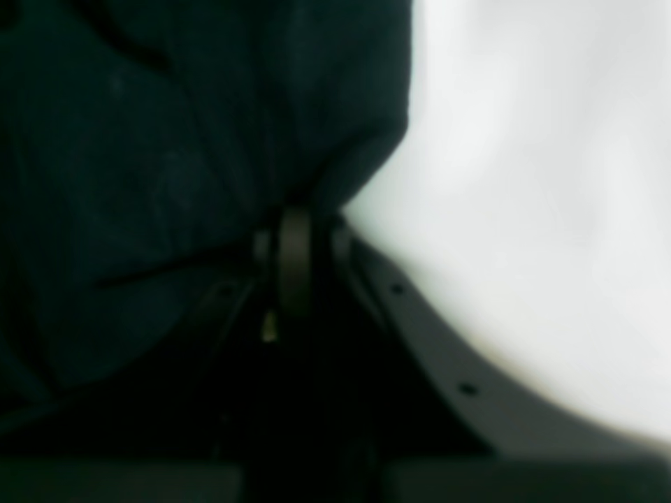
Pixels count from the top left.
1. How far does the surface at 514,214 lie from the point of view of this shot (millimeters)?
~115 mm
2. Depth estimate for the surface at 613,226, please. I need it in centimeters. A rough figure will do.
~11 cm
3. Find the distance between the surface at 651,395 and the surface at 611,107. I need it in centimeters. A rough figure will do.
~8 cm
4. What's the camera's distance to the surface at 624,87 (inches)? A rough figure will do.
~4 in
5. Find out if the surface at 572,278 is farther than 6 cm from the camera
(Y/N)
Y
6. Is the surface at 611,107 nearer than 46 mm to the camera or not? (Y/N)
N
